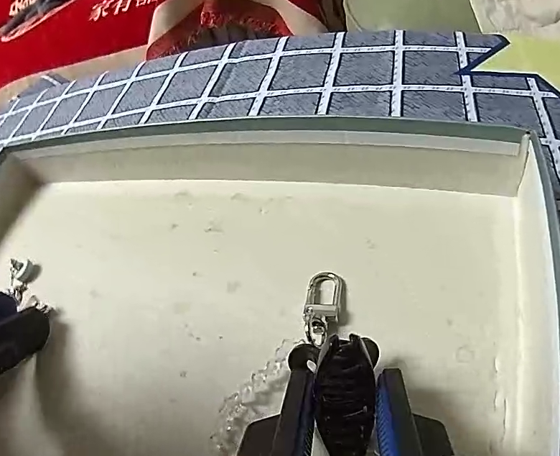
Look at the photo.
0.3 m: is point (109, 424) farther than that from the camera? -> No.
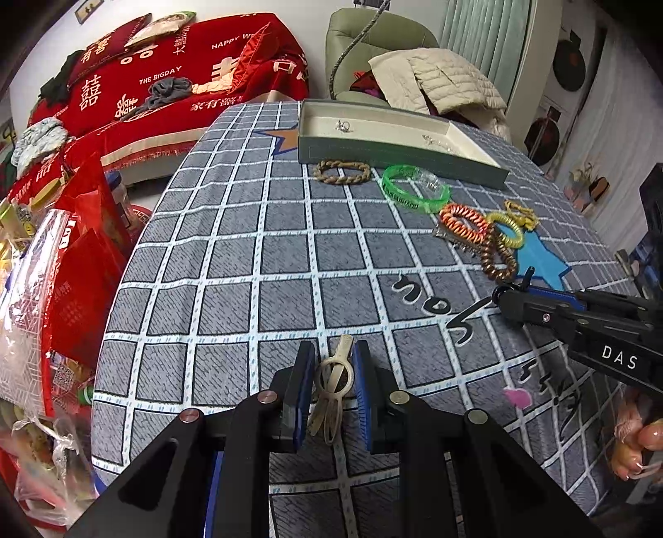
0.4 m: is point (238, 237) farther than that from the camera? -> No.
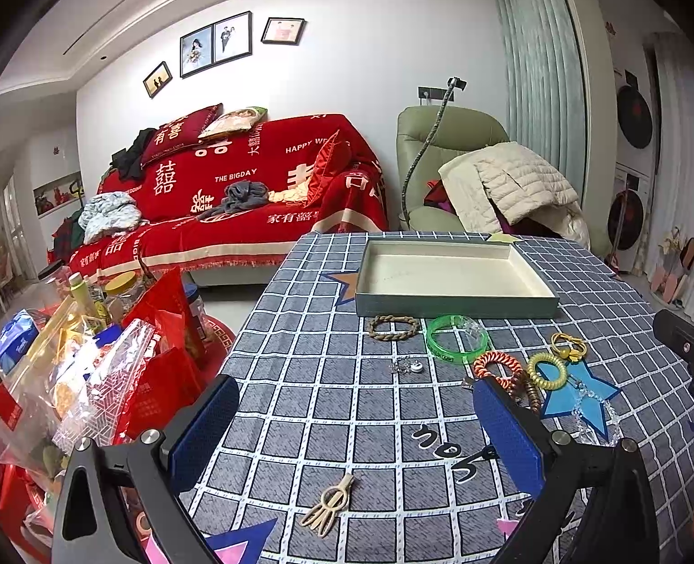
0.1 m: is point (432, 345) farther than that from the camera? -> Yes.
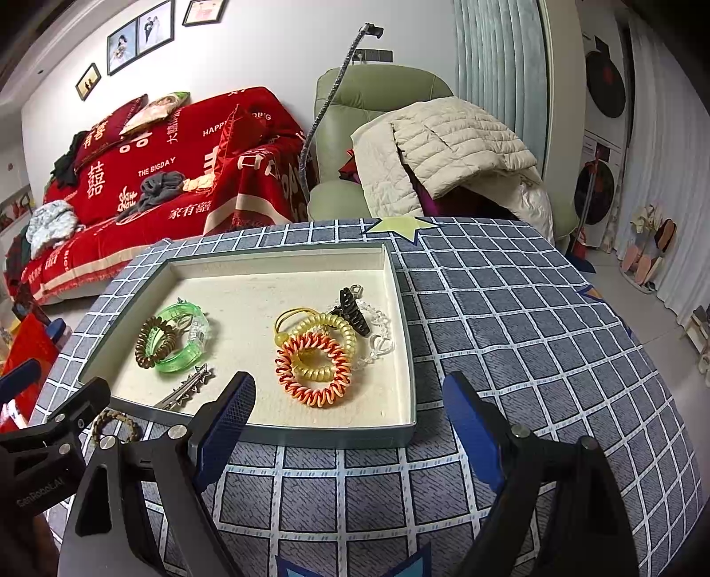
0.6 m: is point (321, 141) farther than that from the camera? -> Yes.
